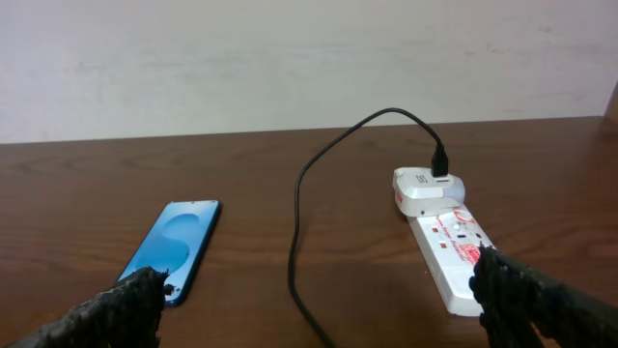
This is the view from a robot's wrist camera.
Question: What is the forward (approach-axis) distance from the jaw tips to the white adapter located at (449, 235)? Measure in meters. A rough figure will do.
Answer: About 0.19 meters

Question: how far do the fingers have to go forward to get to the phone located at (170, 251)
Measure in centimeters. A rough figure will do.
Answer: About 19 centimeters

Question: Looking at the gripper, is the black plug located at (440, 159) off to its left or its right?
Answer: Right

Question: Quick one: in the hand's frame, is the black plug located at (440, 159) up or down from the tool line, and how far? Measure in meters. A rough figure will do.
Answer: Down by 0.06 meters

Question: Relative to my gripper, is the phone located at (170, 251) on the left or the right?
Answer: Left

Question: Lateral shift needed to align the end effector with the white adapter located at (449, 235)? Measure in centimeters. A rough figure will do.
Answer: Right by 14 centimeters

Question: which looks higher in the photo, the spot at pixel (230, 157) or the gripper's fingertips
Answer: The spot at pixel (230, 157)

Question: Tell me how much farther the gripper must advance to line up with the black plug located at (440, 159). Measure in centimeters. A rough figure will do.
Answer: About 24 centimeters

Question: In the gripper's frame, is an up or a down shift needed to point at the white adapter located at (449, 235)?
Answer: Down

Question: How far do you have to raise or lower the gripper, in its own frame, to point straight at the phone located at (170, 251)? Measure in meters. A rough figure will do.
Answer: Down by 0.14 meters

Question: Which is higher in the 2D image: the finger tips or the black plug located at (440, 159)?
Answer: The black plug located at (440, 159)

